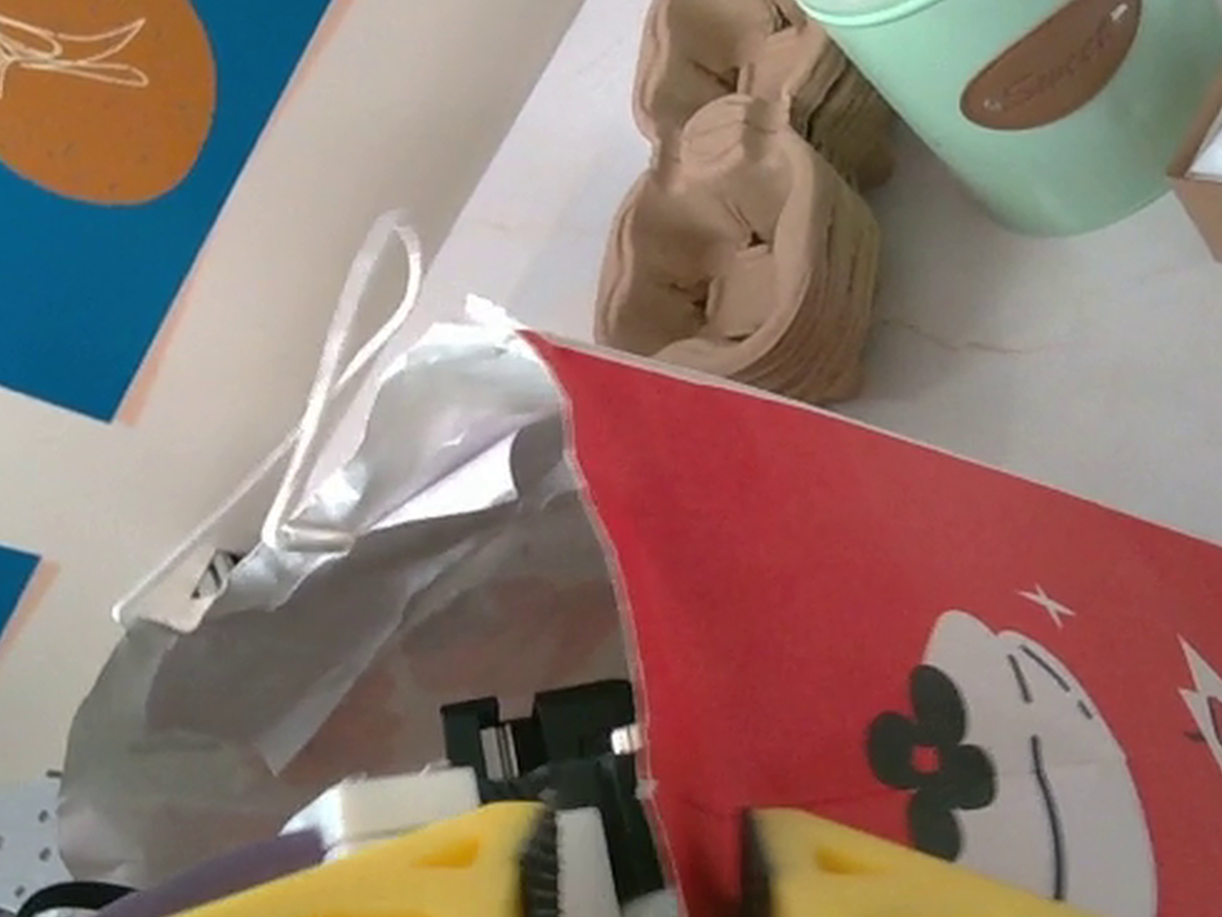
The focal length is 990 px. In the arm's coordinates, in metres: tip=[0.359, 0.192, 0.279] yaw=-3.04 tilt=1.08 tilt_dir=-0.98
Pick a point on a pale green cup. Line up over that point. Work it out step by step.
Pale green cup: pixel (1045, 36)
Spot straight below the gripper: (666, 853)
Offset right in the image ≈ 0.018 m
Offset up in the image ≈ 0.245 m
Image right, in the arm's axes = (cos(yaw), sin(yaw)) = (cos(-3.04), sin(-3.04)) = (-0.995, -0.101)
Image up, in the arm's axes = (-sin(yaw), cos(yaw)) = (0.101, -0.995)
Move = offset right * image right + offset up * image up = 0.018 * (-0.995, -0.101) + 0.245 * (0.101, -0.995) = (0.007, -0.246) m
New position = tip + move = (0.359, 0.192) + (0.007, -0.246) = (0.366, -0.054) m
Distance to move = sqrt(0.007^2 + (-0.246)^2) = 0.246 m
Lined up already (within 0.02 m)? 0.246 >= 0.02, so no
